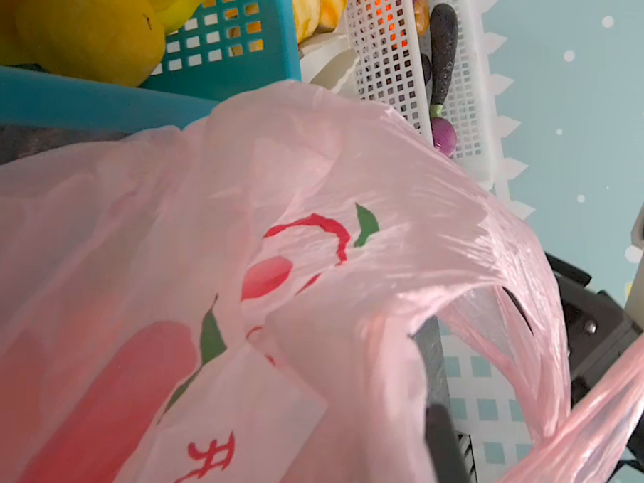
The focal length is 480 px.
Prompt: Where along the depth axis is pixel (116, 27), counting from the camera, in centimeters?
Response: I'd estimate 22.1 centimeters.

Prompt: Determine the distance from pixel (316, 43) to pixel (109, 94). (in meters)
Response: I get 0.286 meters.

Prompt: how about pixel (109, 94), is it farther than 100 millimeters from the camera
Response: Yes.

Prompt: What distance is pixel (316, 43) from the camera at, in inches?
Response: I'd say 17.2 inches.

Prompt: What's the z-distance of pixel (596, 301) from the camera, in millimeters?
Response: 275 millimeters or so.

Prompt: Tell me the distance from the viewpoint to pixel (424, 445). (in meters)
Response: I'd say 0.081 meters.

